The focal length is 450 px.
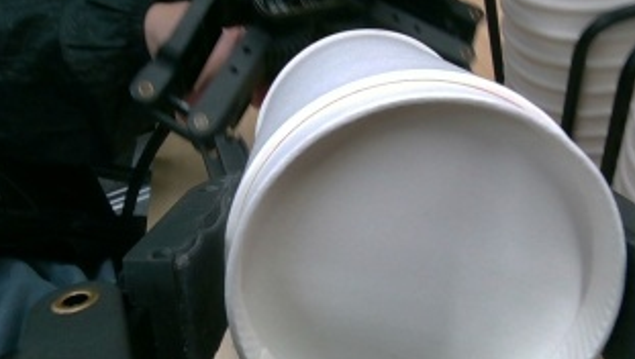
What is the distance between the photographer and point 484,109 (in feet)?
0.196

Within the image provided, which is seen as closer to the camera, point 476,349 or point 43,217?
point 476,349

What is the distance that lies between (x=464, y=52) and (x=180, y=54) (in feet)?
0.379

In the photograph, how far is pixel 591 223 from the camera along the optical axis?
0.065m

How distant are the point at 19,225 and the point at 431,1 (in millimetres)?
311

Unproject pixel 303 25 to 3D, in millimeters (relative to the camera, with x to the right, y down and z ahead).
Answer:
(-5, -62, 178)

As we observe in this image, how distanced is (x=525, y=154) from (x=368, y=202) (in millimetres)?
24

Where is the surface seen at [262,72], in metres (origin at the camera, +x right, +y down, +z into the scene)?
(-0.021, -0.042, 0.177)

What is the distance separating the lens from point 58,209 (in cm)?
37.9

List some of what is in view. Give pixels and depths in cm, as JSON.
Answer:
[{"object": "cup", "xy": [417, 249], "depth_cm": 6.8}]

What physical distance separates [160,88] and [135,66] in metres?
0.133

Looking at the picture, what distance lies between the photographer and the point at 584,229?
6.5cm

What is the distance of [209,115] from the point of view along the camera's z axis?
0.163 metres

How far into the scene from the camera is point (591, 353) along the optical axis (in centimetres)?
6.7

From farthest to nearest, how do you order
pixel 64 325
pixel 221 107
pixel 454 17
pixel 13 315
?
pixel 13 315
pixel 454 17
pixel 221 107
pixel 64 325

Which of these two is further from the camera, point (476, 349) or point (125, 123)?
point (125, 123)

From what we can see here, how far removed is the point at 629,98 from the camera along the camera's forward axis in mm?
163

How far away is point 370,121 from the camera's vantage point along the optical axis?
62 mm
